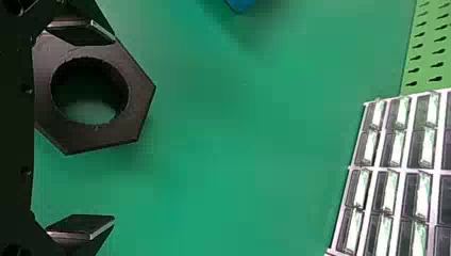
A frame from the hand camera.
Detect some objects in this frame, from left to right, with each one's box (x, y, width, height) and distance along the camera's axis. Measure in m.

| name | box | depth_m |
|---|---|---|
| black hexagonal nut | [33, 33, 122, 122] | 0.155 |
| small clear rectangular part | [346, 209, 17, 45] | 0.385 |
| small clear rectangular part | [354, 169, 16, 40] | 0.415 |
| small clear rectangular part | [363, 130, 15, 35] | 0.435 |
| small clear rectangular part | [370, 100, 15, 30] | 0.454 |
| small clear rectangular part | [374, 215, 18, 41] | 0.345 |
| small clear rectangular part | [383, 170, 16, 44] | 0.381 |
| small clear rectangular part | [389, 131, 16, 35] | 0.408 |
| small clear rectangular part | [395, 96, 16, 34] | 0.421 |
| green perforated panel | [401, 0, 50, 94] | 0.623 |
| small clear rectangular part | [412, 222, 16, 34] | 0.317 |
| small clear rectangular part | [415, 172, 17, 48] | 0.341 |
| small clear rectangular part | [419, 127, 17, 42] | 0.372 |
| small clear rectangular part | [427, 92, 12, 35] | 0.398 |

